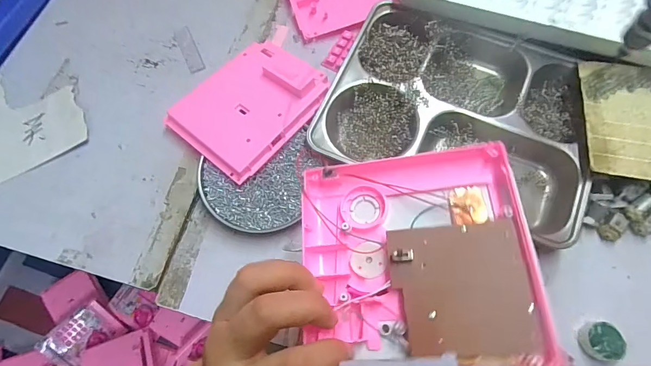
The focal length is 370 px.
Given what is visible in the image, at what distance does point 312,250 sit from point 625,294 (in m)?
0.332

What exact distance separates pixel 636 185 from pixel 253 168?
1.273ft

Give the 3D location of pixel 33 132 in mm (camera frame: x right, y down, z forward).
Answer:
(-345, -60, 443)

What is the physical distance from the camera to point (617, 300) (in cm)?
36.4

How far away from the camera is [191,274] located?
1.277 ft

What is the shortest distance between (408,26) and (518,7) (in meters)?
0.117

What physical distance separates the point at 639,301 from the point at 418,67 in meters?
0.322

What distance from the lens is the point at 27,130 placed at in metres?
0.444

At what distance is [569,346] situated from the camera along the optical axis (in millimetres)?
352

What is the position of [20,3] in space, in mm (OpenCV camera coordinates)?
(-404, -238, 496)

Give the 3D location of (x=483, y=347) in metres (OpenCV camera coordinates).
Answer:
(0.084, 0.088, 0.199)

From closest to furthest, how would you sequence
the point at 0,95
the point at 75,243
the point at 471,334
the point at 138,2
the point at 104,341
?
the point at 471,334 → the point at 75,243 → the point at 0,95 → the point at 138,2 → the point at 104,341

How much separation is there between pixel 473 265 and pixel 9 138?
1.694ft

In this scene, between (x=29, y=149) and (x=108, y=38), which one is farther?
(x=108, y=38)

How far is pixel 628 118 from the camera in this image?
379 mm

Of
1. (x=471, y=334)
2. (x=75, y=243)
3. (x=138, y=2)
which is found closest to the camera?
(x=471, y=334)

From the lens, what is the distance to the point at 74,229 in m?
0.400

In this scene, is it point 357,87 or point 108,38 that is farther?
point 108,38

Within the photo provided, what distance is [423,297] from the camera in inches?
8.45

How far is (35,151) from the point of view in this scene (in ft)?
1.417

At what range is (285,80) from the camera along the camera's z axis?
0.410 meters

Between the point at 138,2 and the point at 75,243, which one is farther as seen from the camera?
the point at 138,2

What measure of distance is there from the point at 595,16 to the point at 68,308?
1208mm
